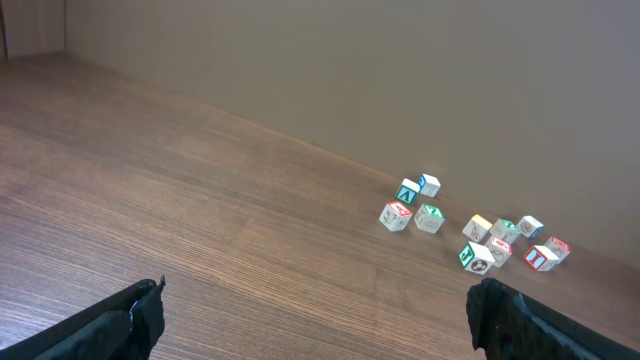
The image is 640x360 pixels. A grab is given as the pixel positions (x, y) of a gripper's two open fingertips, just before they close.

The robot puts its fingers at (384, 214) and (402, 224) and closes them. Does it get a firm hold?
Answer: No

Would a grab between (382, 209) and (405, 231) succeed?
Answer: Yes

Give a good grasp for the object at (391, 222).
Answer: [[378, 211], [408, 227]]

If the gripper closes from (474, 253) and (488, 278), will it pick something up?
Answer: Yes

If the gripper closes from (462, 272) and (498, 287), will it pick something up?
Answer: No

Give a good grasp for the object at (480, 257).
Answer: [[458, 260], [492, 273]]

